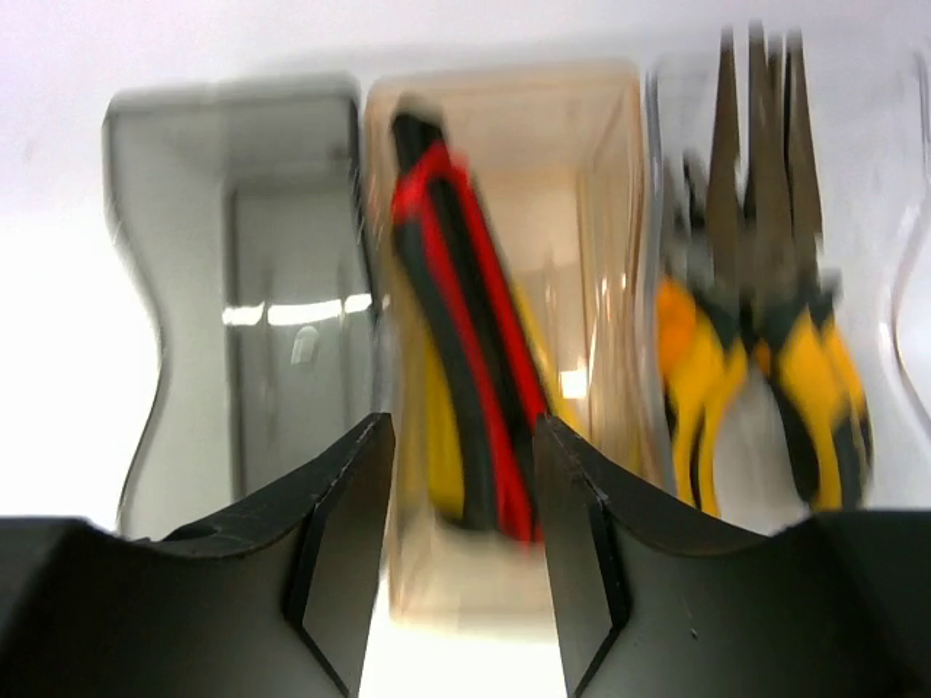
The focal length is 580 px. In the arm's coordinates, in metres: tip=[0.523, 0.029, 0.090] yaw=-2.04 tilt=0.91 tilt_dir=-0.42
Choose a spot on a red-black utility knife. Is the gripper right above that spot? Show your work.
Red-black utility knife: pixel (466, 335)
Where the gripper would land: (470, 416)
Offset right in the picture ≈ -0.001 m
Offset up in the picture ≈ 0.025 m
Picture right, in the arm's axes = (cos(yaw), sin(yaw)) = (cos(-2.04), sin(-2.04)) = (-0.452, -0.892)
Picture up, in the arm's axes = (-sin(yaw), cos(yaw)) = (0.892, -0.452)
Move = offset right × picture right + offset up × picture up = -0.001 × (-0.452, -0.892) + 0.025 × (0.892, -0.452) = (0.023, -0.010) m
New position = tip + move = (0.523, 0.029) + (0.023, -0.010) = (0.546, 0.019) m
Distance to move = √(0.023² + (-0.010)²) = 0.025 m
Lined up (within 0.02 m)? 0.025 ≥ 0.02, so no
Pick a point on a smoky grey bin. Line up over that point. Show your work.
Smoky grey bin: pixel (233, 291)
Where the gripper would land: (470, 416)
Offset right in the picture ≈ -0.102 m
Offset up in the picture ≈ 0.048 m
Picture right, in the arm's axes = (cos(yaw), sin(yaw)) = (cos(-2.04), sin(-2.04)) = (-0.452, -0.892)
Picture up, in the arm's axes = (-sin(yaw), cos(yaw)) = (0.892, -0.452)
Move = offset right × picture right + offset up × picture up = -0.102 × (-0.452, -0.892) + 0.048 × (0.892, -0.452) = (0.089, 0.069) m
New position = tip + move = (0.523, 0.029) + (0.089, 0.069) = (0.612, 0.098) m
Distance to move = √(0.089² + 0.069²) = 0.113 m
Lined up to begin with (within 0.02 m)? 0.113 ≥ 0.02, so no
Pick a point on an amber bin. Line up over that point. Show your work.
Amber bin: pixel (597, 218)
Where the gripper would land: (470, 416)
Offset right in the picture ≈ 0.048 m
Offset up in the picture ≈ 0.075 m
Picture right, in the arm's axes = (cos(yaw), sin(yaw)) = (cos(-2.04), sin(-2.04)) = (-0.452, -0.892)
Picture up, in the arm's axes = (-sin(yaw), cos(yaw)) = (0.892, -0.452)
Move = offset right × picture right + offset up × picture up = 0.048 × (-0.452, -0.892) + 0.075 × (0.892, -0.452) = (0.045, -0.077) m
New position = tip + move = (0.523, 0.029) + (0.045, -0.077) = (0.568, -0.048) m
Distance to move = √(0.045² + (-0.077)²) = 0.089 m
Lined up to begin with (within 0.02 m)? 0.089 ≥ 0.02, so no
